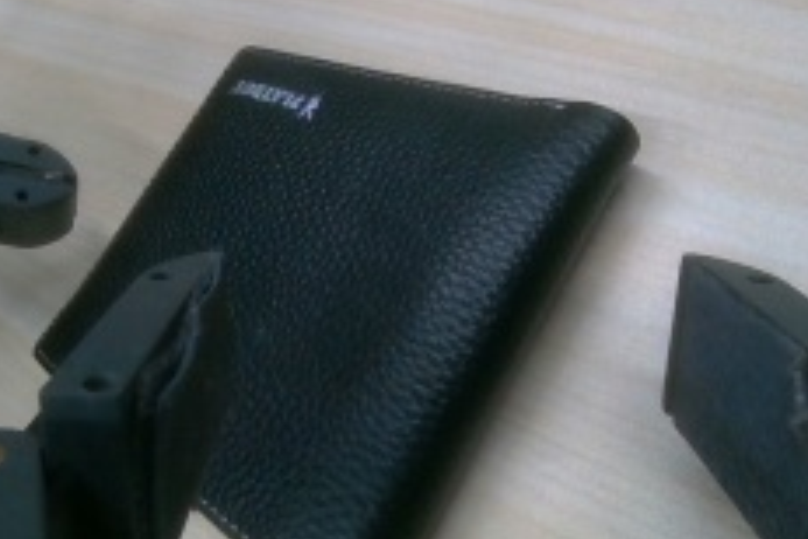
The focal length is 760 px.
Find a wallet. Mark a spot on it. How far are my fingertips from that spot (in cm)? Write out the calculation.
Where the fingertips would meet: pixel (440, 296), depth ≈ 11.2 cm
Wallet: pixel (393, 197), depth ≈ 15.3 cm
Ahead = object depth - fingertip depth = 15.3 - 11.2 = 4.1 cm
Right of the fingertips ≈ -0.6 cm
Down from the fingertips ≈ -1.7 cm
Straight-line distance = √(ahead² + right² + down²) = √(4.1² + (-0.6)² + (-1.7)²) = 4.5 cm
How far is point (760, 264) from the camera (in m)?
0.130
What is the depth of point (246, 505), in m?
0.139
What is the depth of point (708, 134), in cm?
14.4
